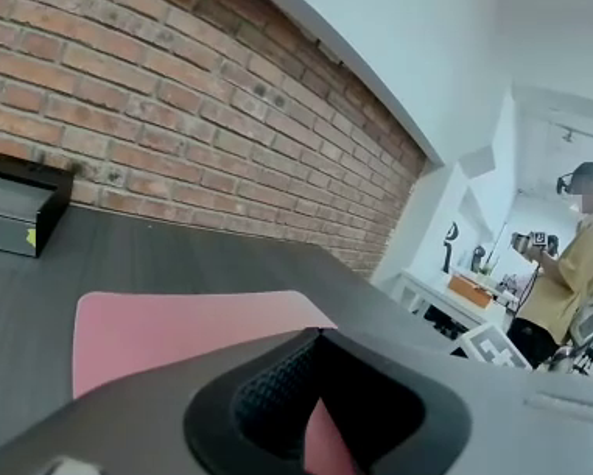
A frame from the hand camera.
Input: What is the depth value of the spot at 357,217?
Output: 114.6 cm
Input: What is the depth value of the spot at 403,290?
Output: 128.2 cm
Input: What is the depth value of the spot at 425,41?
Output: 68.8 cm
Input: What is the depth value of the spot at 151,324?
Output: 30.4 cm
